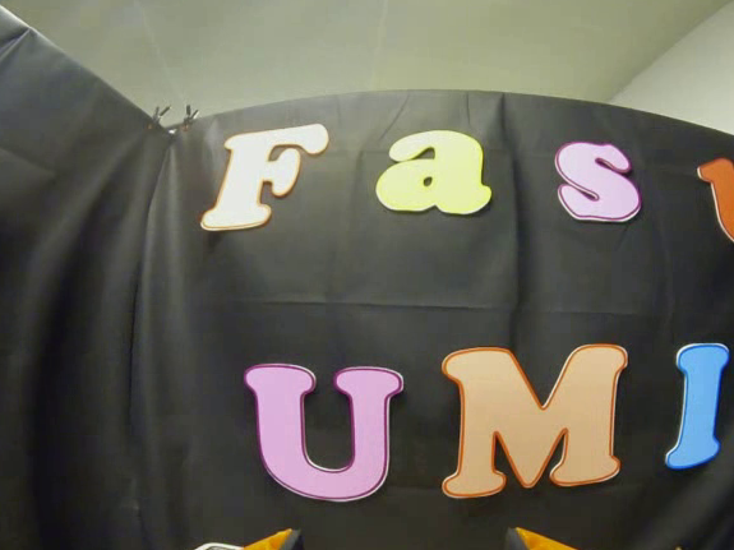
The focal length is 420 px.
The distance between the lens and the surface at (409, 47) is 70.7 inches.
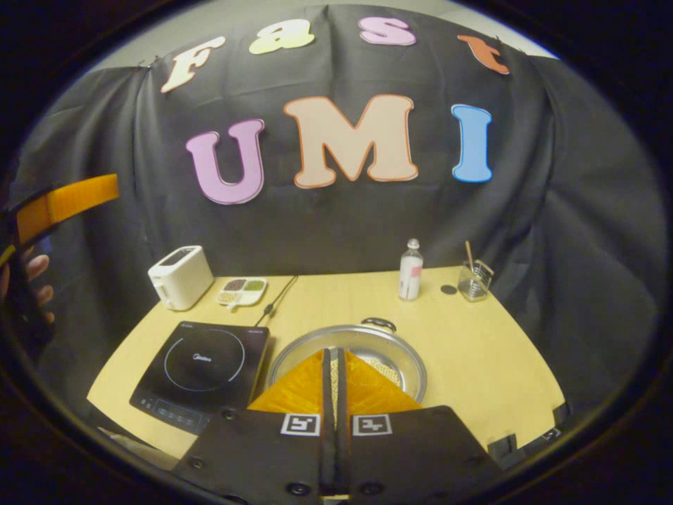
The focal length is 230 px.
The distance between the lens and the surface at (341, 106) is 20.6 inches.
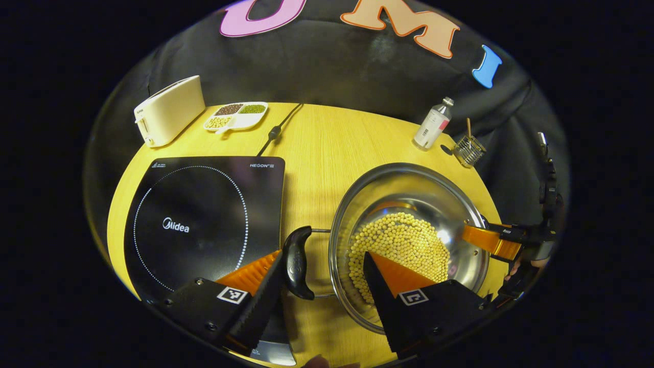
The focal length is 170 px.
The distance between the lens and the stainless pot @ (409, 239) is 8.1 inches.
